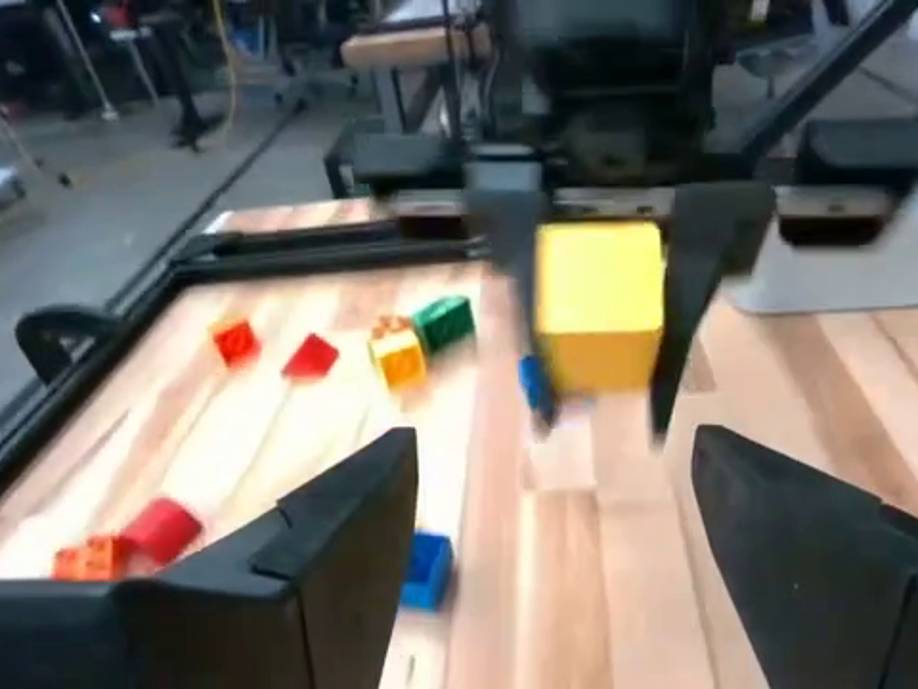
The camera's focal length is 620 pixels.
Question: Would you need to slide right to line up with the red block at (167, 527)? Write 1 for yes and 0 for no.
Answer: 0

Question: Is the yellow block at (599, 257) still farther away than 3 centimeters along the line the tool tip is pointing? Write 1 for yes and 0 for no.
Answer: 1

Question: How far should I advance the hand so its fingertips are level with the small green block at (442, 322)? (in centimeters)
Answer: 36.9 centimeters

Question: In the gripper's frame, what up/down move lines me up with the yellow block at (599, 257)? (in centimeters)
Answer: 2.1 centimeters up

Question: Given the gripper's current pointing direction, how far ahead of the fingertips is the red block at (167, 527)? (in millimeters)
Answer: 205 millimeters

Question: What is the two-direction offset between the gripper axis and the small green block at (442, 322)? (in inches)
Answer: 2.1 inches to the left / 3.6 inches down

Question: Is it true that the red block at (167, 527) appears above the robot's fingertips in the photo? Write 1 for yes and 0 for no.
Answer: 0

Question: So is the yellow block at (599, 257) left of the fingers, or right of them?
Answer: right

